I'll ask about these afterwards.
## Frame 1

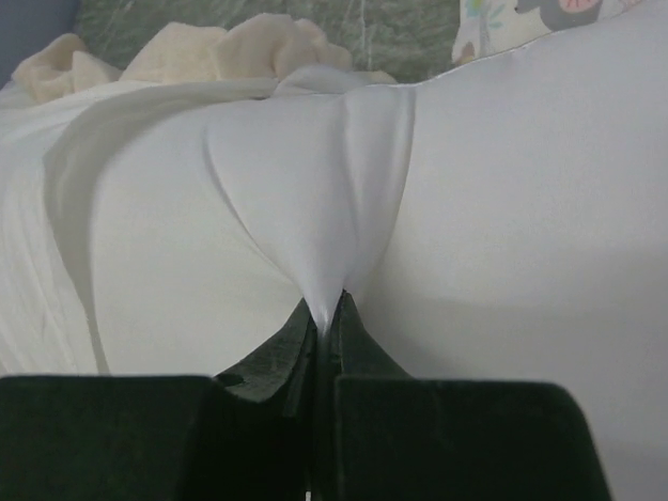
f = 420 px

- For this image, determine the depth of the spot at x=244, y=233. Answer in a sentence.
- The depth is 17.5 cm.
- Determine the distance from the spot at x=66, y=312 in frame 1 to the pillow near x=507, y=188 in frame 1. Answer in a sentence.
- That's roughly 21.1 cm.
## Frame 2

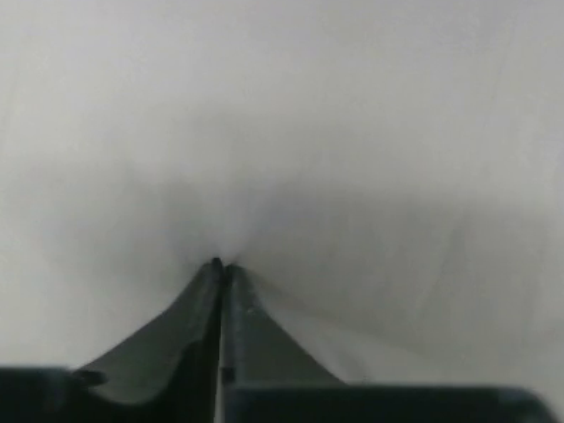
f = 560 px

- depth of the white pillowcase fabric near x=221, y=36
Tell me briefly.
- Roughly 14.3 cm.
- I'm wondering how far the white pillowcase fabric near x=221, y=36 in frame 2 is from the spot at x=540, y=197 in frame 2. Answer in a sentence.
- I get 9.2 cm.
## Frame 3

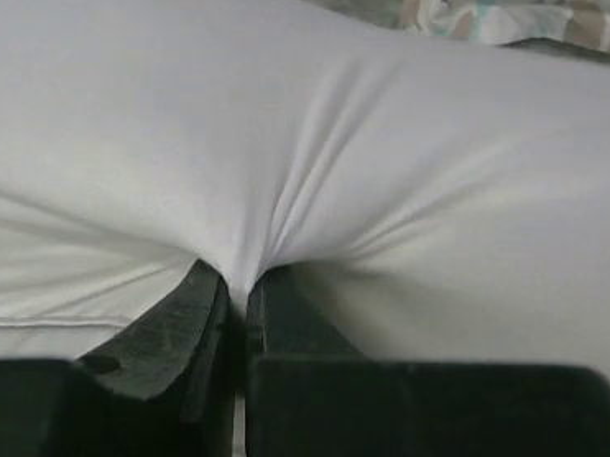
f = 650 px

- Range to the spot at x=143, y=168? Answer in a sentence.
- It's roughly 15.0 cm from the lens.
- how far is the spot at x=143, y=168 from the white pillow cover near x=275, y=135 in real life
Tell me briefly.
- roughly 3.2 cm
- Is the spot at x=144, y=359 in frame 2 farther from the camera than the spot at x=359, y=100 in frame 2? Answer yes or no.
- no
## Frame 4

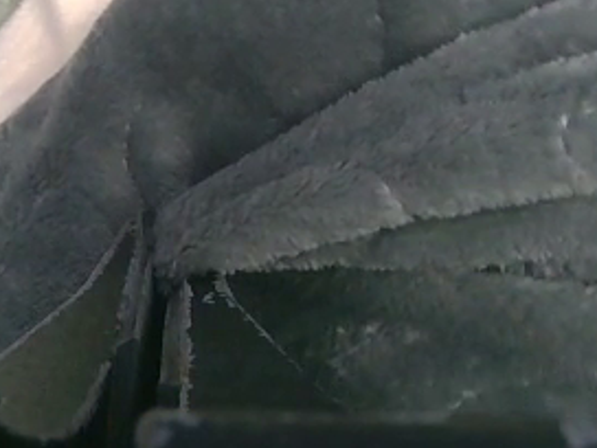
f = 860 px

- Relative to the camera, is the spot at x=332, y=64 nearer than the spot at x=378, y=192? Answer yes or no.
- no
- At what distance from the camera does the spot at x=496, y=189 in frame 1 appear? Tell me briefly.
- 16.4 cm from the camera.
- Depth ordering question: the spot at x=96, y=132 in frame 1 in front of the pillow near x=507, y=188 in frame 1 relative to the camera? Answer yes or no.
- no
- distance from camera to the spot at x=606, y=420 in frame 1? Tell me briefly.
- Approximately 14.5 cm.
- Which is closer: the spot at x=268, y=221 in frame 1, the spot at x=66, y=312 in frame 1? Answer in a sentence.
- Pretty sure it's the spot at x=268, y=221 in frame 1.
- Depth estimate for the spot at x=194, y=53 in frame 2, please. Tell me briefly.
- Close to 14.3 cm.
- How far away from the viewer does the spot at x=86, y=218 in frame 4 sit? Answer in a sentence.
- It's 15.6 cm away.
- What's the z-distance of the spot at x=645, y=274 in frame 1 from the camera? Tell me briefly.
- Depth: 14.5 cm.
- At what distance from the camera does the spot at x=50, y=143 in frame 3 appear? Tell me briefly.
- Around 15.7 cm.
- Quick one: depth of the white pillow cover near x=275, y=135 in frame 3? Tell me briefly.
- 15.0 cm or so.
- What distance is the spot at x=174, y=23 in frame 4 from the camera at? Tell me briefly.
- Approximately 15.4 cm.
